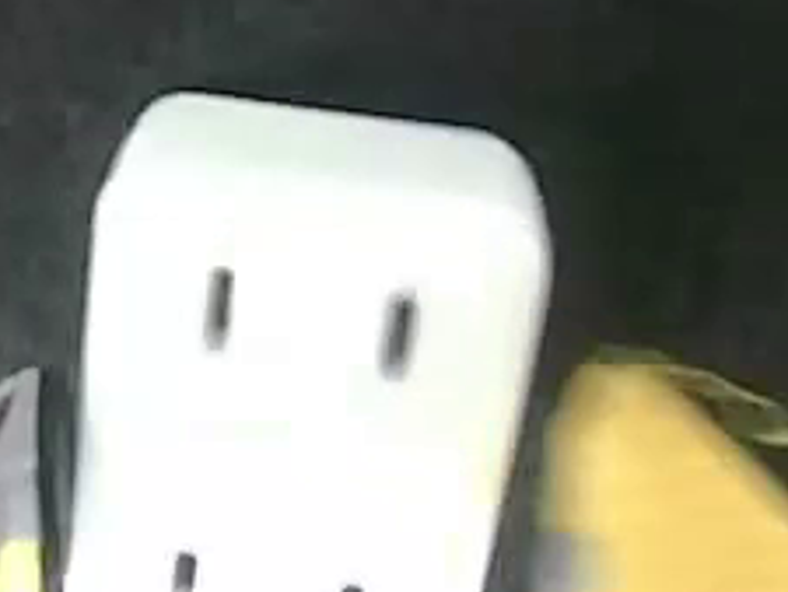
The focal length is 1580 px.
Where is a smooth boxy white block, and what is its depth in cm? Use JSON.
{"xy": [313, 285], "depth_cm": 11.7}
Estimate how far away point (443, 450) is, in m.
0.12
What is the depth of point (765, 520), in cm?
10.9
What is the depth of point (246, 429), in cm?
12.2
